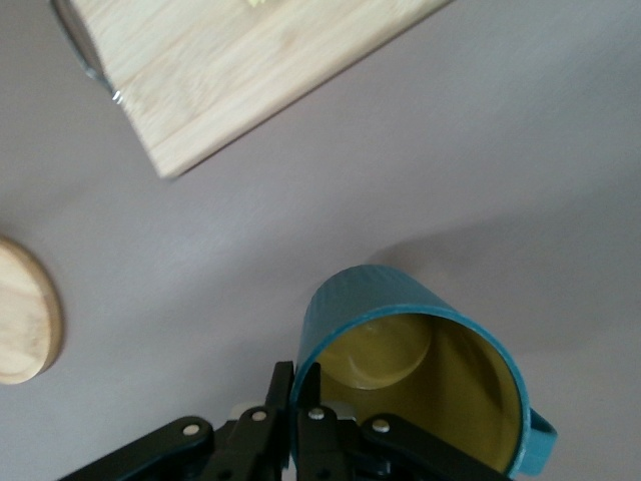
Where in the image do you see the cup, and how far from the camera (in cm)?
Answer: [412, 376], 22.0 centimetres
